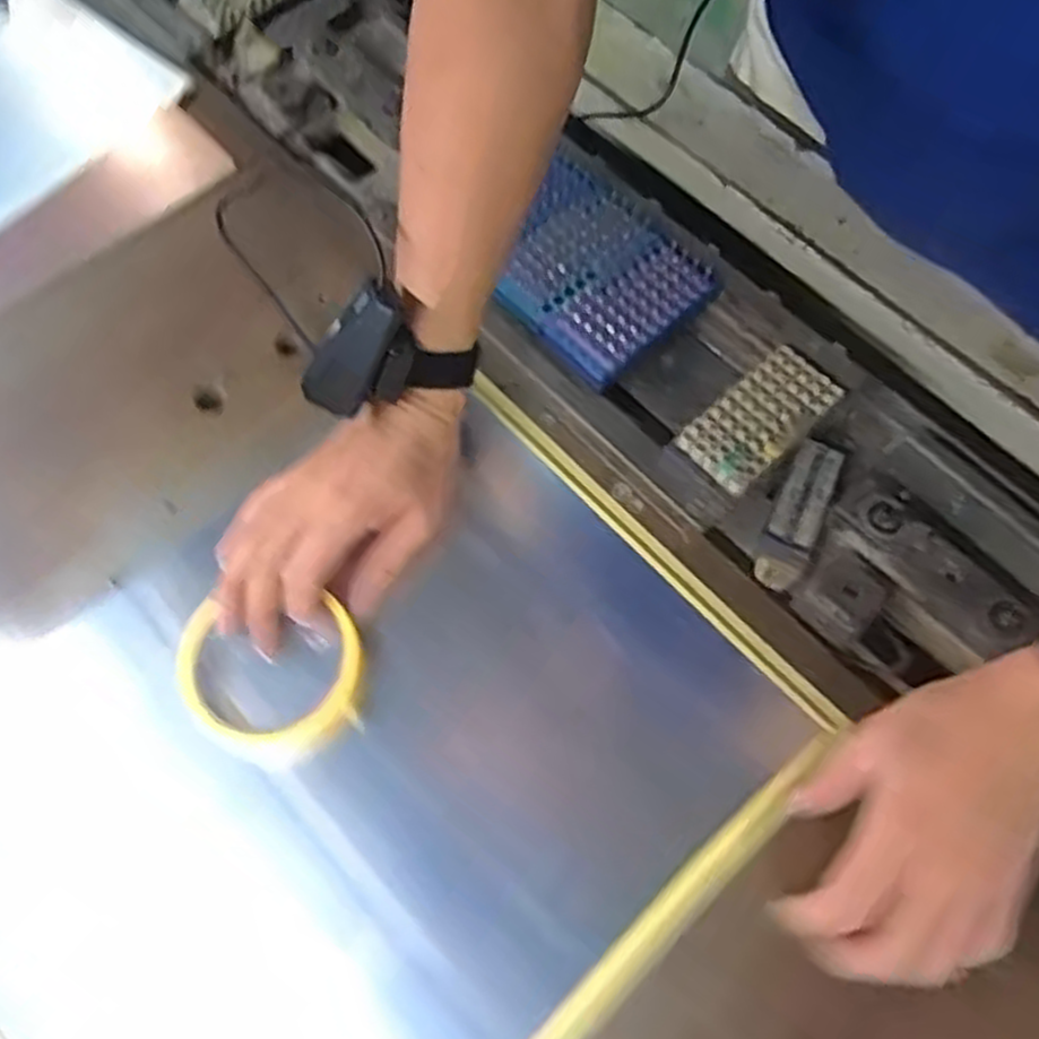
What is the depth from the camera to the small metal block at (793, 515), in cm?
55.7
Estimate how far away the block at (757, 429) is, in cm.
56.5
